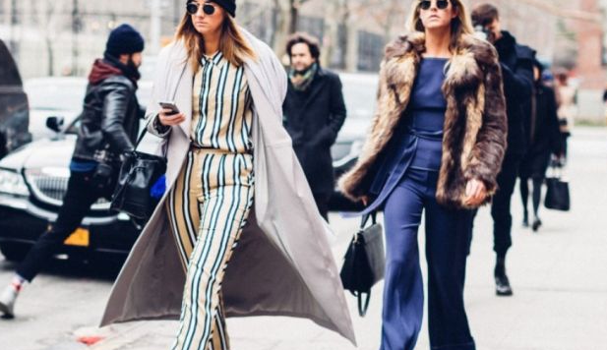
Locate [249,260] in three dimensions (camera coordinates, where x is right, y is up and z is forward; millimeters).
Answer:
(-251, -395, 5775)

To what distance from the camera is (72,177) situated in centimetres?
805

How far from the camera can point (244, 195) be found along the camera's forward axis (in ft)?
17.4

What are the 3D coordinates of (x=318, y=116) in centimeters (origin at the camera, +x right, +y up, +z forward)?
(11, 44, 927)

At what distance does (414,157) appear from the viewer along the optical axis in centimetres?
580

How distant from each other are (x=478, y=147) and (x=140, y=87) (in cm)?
753

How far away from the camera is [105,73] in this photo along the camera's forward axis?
7856mm

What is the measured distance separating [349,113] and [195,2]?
10384mm

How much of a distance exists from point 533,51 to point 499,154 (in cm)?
263

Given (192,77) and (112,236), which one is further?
(112,236)

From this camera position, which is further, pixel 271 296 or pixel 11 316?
pixel 11 316

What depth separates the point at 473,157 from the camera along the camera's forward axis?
5752mm

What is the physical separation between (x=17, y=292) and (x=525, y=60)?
3635 millimetres

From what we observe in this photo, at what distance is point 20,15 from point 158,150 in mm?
54839

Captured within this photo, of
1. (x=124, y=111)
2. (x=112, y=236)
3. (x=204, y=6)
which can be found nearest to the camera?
(x=204, y=6)

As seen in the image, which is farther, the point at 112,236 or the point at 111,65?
the point at 112,236

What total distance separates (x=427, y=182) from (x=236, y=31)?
3.77 ft

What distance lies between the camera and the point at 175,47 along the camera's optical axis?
542 cm

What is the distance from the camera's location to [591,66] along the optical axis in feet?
215

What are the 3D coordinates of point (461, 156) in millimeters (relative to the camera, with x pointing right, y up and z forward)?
(732, 84, 5741)

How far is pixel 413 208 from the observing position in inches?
226

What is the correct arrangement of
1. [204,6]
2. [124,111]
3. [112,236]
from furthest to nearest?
1. [112,236]
2. [124,111]
3. [204,6]

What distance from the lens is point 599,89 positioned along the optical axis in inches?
2516
